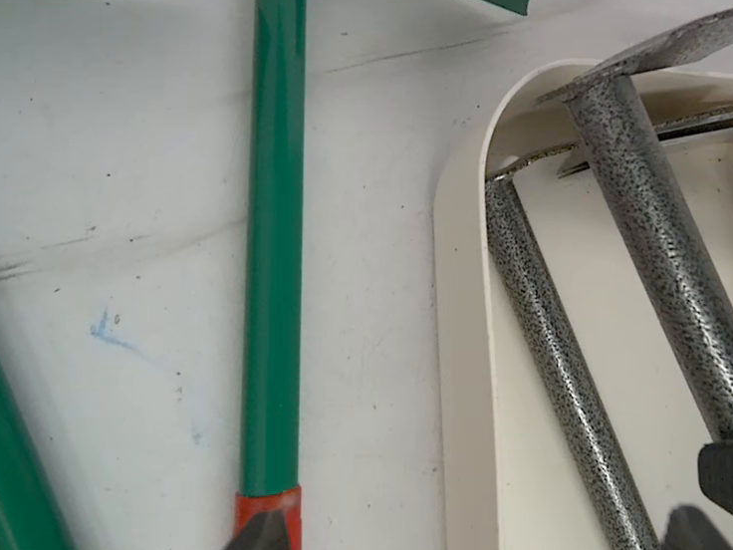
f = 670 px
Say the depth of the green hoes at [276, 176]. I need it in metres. Around 0.274 m.
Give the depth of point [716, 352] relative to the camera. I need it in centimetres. About 19.6 cm from the camera.
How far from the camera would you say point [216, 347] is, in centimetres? Looks like 29.0 cm.
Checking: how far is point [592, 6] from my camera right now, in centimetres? The camera is 34.7 cm from point [592, 6].
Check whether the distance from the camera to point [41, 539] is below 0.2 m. No
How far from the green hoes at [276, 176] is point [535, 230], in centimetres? Approximately 13.4 cm.
